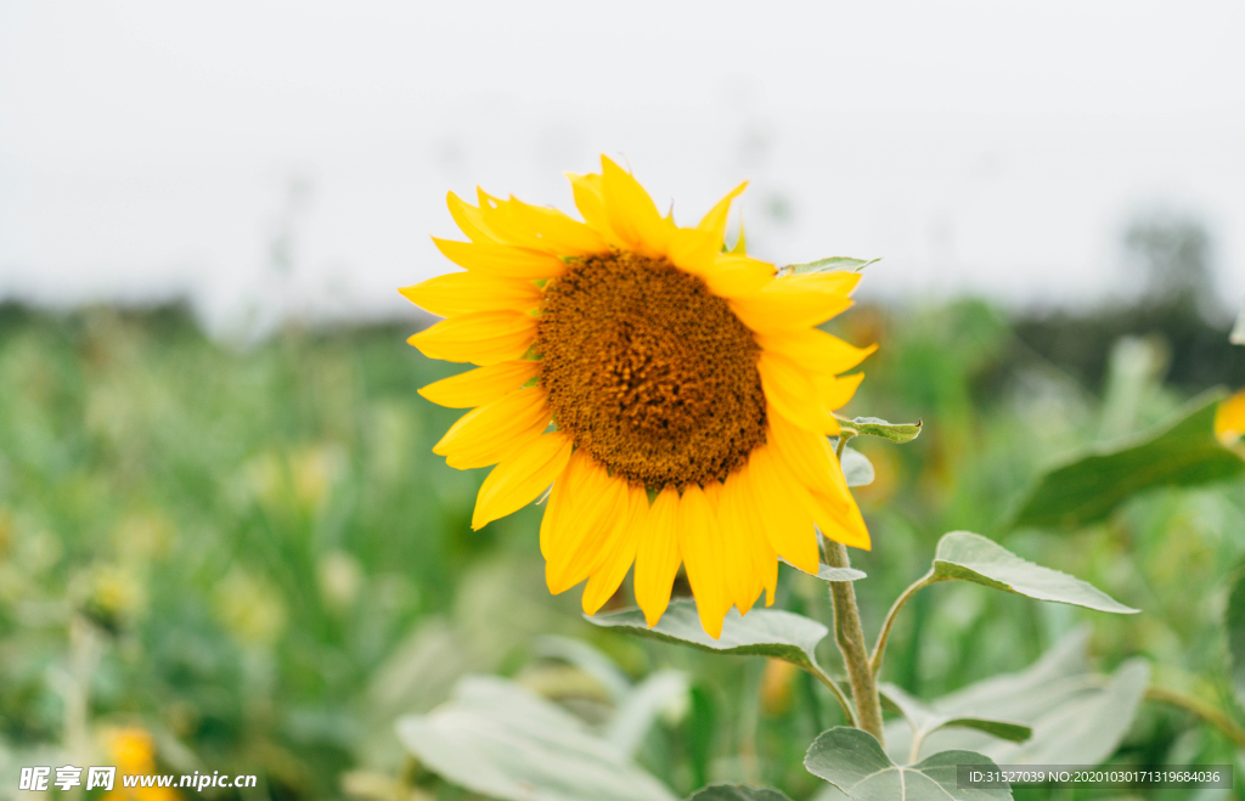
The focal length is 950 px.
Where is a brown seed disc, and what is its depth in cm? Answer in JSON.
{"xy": [651, 370], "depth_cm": 31.9}
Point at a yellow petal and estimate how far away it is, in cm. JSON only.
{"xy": [704, 557], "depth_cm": 32.1}
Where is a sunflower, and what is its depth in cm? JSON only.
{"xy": [643, 395], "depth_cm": 32.0}
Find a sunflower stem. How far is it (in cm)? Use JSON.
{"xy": [852, 643], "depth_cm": 31.0}
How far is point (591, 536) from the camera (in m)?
0.34
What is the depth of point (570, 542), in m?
0.33
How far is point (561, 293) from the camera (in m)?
0.33
